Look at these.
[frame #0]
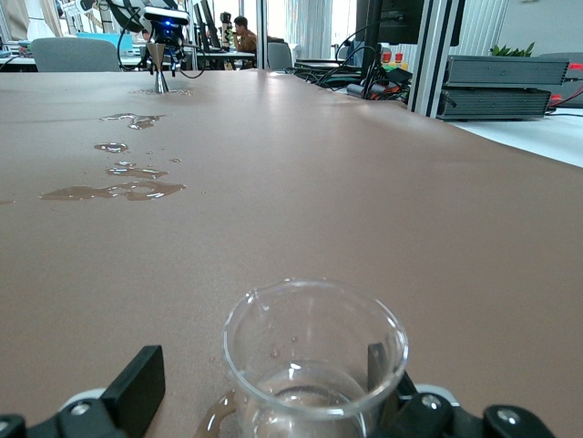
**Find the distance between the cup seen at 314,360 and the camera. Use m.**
I'd say 0.171 m.

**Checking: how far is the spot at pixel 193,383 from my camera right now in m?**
Depth: 0.150 m.

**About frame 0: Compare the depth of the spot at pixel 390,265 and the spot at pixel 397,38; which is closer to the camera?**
The closer one is the spot at pixel 390,265.

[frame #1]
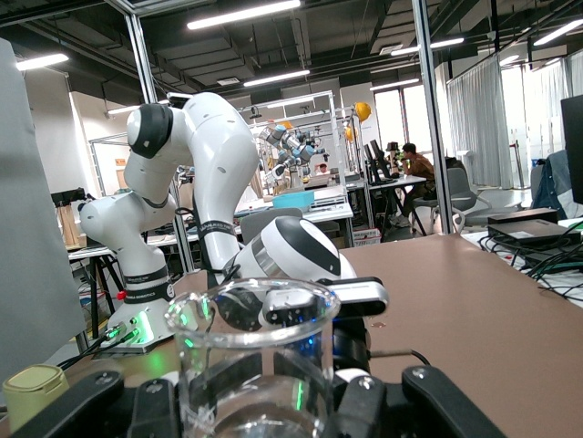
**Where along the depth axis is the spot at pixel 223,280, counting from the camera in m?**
Around 0.517 m.

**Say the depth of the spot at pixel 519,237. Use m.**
It's roughly 1.126 m from the lens.

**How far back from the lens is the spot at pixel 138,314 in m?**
Estimated at 0.900 m.

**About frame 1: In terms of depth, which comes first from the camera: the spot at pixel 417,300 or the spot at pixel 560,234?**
That would be the spot at pixel 417,300.

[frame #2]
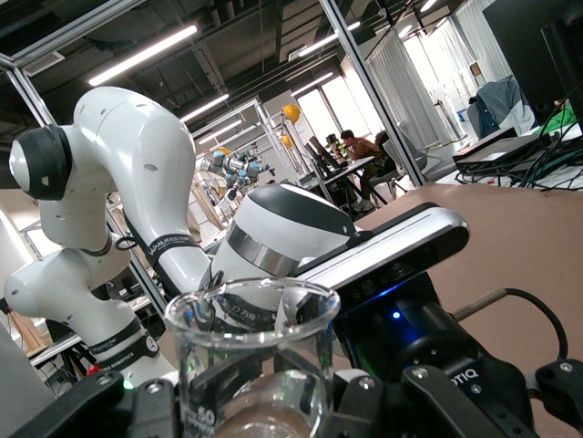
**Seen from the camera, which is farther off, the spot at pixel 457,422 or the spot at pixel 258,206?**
The farther one is the spot at pixel 258,206.

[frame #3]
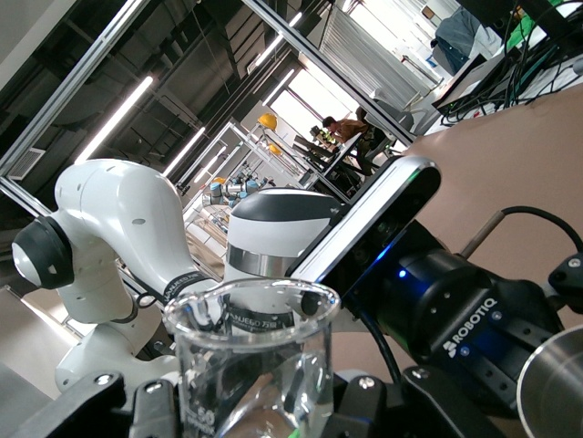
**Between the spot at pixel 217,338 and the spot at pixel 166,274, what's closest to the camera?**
The spot at pixel 217,338 is closest.

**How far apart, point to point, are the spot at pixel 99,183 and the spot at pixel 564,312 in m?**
roughly 0.540 m

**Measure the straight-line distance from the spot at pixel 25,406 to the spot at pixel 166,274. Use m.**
Somewhere around 1.485 m.

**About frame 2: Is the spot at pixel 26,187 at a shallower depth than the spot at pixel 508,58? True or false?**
True

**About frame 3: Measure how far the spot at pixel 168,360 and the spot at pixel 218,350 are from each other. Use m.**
That's roughly 0.753 m.

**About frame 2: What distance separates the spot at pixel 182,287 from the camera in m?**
Depth: 0.377 m.

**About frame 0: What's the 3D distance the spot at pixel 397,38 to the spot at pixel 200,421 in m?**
The distance is about 1.213 m.

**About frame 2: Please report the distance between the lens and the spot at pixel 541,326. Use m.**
0.436 m, roughly.

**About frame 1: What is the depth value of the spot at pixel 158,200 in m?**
The spot at pixel 158,200 sits about 0.837 m away.

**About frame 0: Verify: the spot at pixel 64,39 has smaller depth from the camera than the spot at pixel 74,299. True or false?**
False

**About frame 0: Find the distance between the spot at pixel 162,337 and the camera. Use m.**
0.174 m or so.

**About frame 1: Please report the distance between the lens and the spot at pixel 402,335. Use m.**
The spot at pixel 402,335 sits about 0.761 m away.

